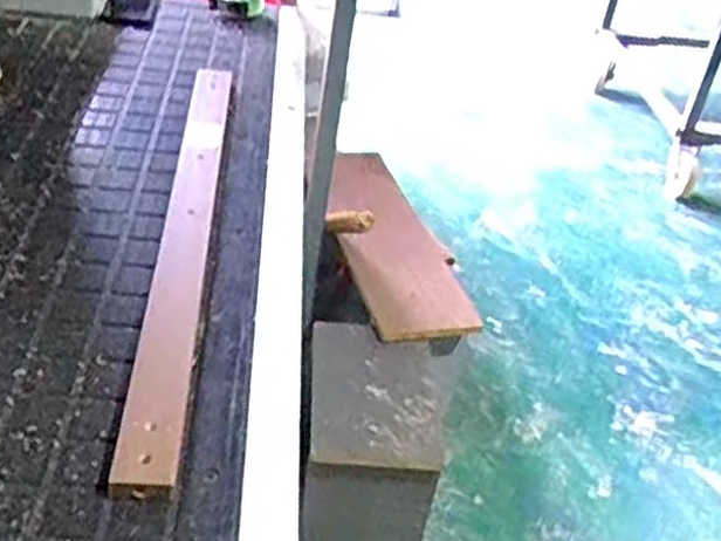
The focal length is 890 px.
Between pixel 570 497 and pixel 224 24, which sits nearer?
pixel 224 24

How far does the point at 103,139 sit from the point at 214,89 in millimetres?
190

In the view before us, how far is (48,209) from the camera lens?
1.050 m

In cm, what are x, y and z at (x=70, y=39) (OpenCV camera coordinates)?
(-48.6, -38.8, 148.3)

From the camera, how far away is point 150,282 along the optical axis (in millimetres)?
938

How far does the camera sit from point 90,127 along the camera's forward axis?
4.094ft

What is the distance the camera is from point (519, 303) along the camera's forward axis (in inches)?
99.93

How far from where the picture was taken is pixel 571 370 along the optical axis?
7.359ft

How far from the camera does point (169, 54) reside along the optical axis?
148.9 centimetres

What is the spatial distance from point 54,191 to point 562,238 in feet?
6.819

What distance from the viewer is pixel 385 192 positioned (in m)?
2.330

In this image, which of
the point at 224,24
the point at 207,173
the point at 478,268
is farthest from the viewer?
the point at 478,268

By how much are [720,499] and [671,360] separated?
47.9 cm

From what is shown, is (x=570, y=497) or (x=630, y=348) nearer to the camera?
(x=570, y=497)

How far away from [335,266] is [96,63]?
27.13 inches

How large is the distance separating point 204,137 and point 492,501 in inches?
41.72

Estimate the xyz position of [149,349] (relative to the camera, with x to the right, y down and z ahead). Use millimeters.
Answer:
(-197, 74, 828)

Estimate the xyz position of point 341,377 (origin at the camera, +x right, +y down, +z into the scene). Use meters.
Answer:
(-0.037, 0.202, 1.678)

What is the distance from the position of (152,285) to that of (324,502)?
2.548 ft

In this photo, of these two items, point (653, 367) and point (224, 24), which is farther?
point (653, 367)

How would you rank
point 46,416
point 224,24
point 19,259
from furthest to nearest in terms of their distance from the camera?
point 224,24
point 19,259
point 46,416

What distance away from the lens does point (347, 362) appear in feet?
5.621

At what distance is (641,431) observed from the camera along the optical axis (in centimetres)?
209.8
